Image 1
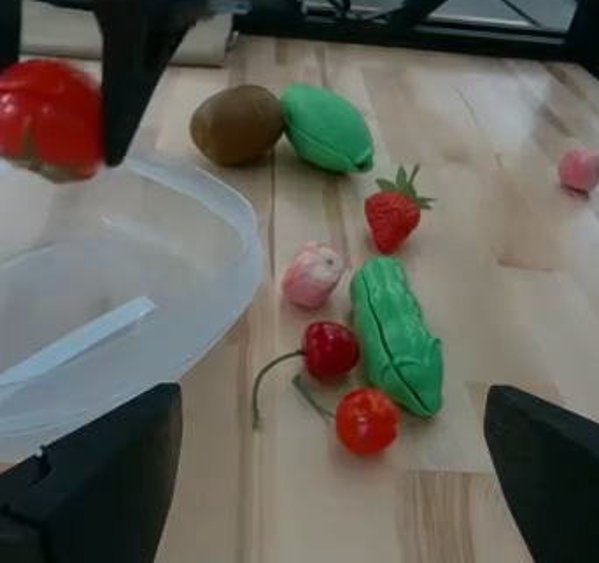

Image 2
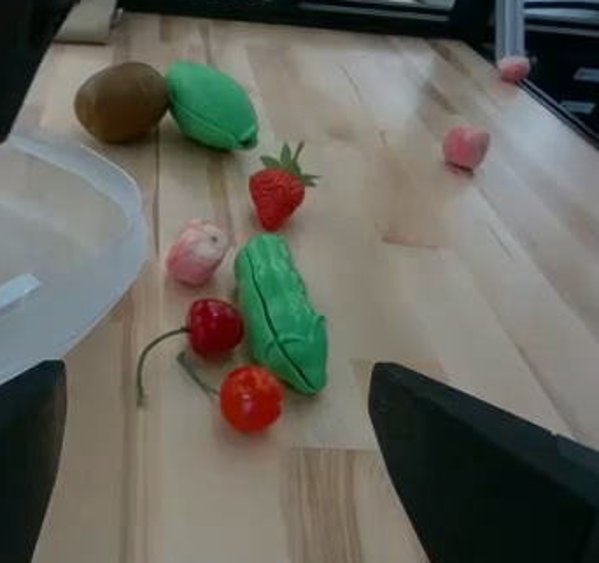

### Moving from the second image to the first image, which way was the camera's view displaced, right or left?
Left

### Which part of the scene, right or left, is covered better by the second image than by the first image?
Right

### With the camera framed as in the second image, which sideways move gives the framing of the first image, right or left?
Left

